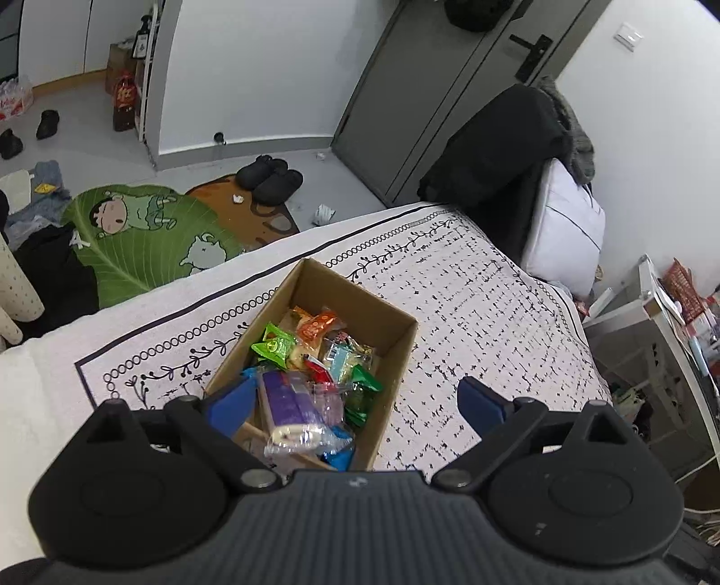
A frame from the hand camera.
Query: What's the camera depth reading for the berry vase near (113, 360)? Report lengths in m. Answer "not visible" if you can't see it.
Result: not visible
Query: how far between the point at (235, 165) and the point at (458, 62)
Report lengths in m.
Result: 1.004 metres
